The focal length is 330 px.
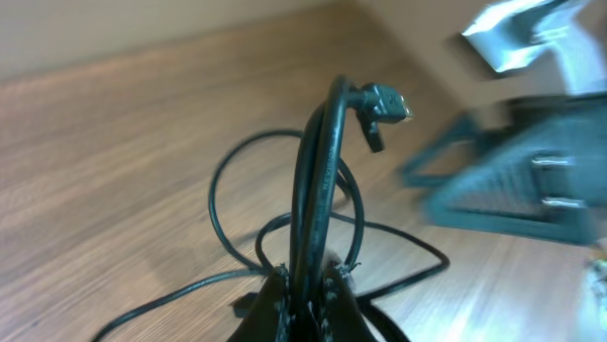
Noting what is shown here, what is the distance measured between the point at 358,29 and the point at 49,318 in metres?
0.750

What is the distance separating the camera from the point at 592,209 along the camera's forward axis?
15.0 cm

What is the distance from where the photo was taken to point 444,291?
1.614ft

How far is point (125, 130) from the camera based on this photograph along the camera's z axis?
0.430m

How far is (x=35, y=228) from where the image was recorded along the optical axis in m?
0.340

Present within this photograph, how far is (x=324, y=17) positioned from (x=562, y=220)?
692mm

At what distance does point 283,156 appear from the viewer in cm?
50.2

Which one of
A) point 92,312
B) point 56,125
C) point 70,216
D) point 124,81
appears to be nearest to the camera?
point 92,312

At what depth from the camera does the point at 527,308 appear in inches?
21.21

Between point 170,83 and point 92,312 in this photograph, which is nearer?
point 92,312

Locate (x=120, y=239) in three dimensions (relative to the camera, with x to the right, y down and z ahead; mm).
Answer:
(-203, 76, 365)

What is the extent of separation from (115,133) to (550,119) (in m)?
0.451

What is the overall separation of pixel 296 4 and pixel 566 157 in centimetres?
65.8

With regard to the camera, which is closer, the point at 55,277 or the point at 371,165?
the point at 55,277

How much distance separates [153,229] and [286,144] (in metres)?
0.229

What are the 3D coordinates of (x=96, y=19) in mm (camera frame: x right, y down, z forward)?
(-268, -196, 421)

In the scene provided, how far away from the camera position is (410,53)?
0.801 meters

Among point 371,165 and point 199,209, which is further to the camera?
point 371,165

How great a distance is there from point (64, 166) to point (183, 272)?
0.186 metres

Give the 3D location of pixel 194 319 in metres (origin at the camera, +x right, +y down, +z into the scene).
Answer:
(-0.117, 0.159, 0.353)

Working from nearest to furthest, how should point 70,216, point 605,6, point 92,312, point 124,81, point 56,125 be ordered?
point 92,312, point 70,216, point 56,125, point 124,81, point 605,6

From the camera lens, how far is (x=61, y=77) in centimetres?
43.2

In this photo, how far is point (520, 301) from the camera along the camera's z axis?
1.777 feet
